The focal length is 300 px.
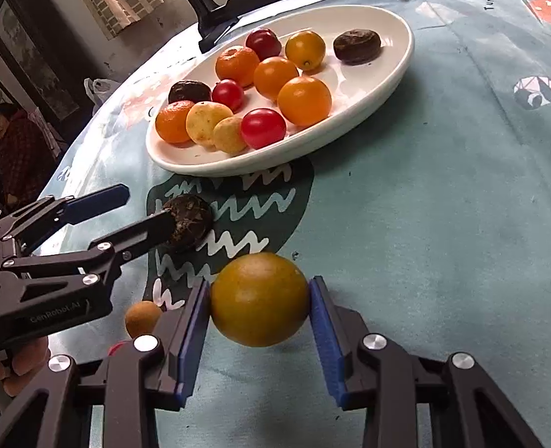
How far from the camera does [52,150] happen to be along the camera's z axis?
154.7 cm

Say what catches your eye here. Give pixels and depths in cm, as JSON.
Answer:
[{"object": "tablecloth", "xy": [486, 232], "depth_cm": 11.7}, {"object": "yellow-orange fruit", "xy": [260, 298], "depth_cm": 10.9}]

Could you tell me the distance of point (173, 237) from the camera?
0.621 feet

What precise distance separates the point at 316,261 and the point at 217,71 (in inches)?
8.90

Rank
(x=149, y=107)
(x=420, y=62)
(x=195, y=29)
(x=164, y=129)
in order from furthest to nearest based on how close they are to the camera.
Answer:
1. (x=195, y=29)
2. (x=149, y=107)
3. (x=164, y=129)
4. (x=420, y=62)

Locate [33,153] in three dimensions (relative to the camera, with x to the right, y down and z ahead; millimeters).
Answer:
(-1501, -423, 1403)

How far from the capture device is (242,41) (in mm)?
318

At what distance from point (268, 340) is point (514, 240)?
0.390ft

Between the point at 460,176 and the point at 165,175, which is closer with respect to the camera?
the point at 460,176

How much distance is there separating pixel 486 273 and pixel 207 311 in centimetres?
11.9

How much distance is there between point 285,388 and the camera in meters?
0.123

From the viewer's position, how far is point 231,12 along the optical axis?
0.450m

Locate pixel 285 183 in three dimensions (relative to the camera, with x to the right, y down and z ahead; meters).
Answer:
(0.006, -0.026, 0.194)

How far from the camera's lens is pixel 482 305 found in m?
0.102

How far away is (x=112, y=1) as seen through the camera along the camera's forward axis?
2.660ft

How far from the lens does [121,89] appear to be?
539mm

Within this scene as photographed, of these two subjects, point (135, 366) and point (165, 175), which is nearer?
point (135, 366)

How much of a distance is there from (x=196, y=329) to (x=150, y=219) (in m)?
0.092
